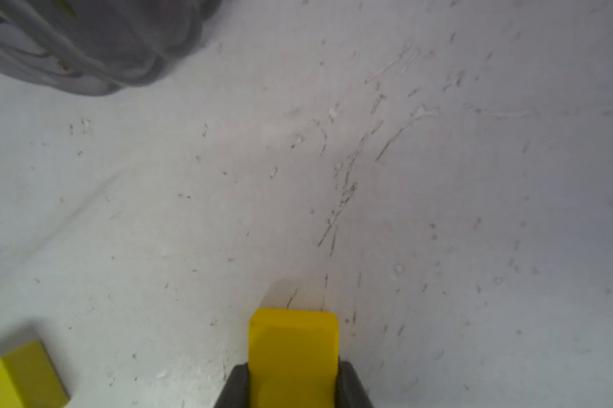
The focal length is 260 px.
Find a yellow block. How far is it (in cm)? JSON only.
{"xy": [292, 365], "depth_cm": 8.3}
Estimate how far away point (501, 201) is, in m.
0.092
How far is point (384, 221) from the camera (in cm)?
9.5
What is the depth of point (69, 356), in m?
0.108
